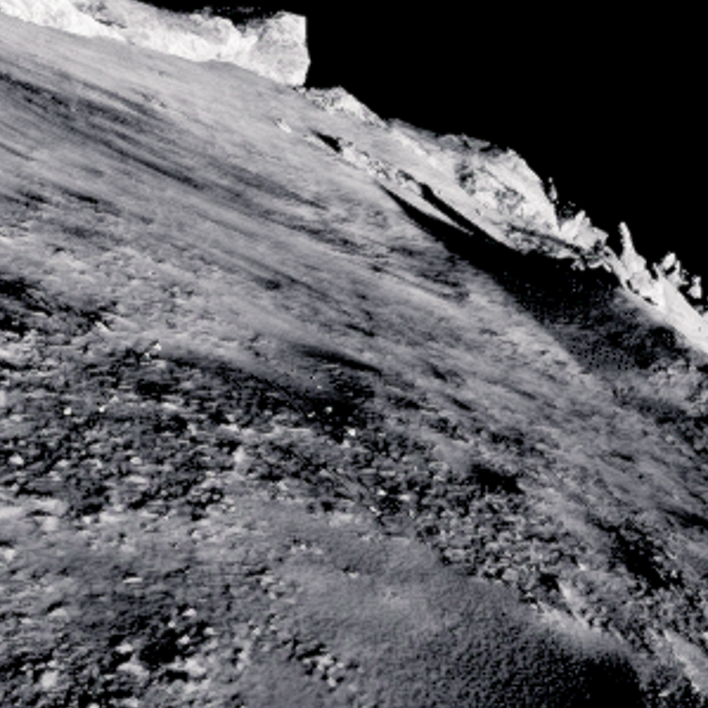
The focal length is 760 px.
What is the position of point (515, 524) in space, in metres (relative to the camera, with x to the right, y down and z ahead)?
(0.91, 0.91, 4.29)

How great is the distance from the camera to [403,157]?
47.6 m

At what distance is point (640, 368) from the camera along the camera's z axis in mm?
21681

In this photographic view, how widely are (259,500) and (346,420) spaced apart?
170 centimetres

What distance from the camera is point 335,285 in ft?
40.2

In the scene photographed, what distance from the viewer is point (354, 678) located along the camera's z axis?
224 cm

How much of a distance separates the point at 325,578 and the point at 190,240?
6549mm

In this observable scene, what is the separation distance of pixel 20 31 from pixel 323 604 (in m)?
28.6

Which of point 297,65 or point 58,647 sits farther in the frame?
point 297,65

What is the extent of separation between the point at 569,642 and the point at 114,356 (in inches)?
98.0

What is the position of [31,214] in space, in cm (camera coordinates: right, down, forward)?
(-226, -103, 559)

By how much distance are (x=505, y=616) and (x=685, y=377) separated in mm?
21128

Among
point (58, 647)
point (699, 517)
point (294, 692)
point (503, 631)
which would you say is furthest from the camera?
point (699, 517)

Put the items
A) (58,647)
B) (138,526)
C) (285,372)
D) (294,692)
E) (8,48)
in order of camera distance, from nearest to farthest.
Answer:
(58,647)
(294,692)
(138,526)
(285,372)
(8,48)

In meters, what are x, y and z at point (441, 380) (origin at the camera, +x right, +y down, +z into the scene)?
(1.00, 0.24, 8.41)

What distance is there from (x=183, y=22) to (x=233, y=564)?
43739mm

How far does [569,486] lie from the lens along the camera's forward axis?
6.13 m

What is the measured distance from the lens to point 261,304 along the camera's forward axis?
7.04 metres

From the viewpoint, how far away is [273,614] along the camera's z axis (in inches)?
93.7

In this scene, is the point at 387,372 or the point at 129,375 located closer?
the point at 129,375

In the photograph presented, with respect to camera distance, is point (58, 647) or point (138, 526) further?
point (138, 526)

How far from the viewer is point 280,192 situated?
24.8 metres

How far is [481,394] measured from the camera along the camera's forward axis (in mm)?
8984
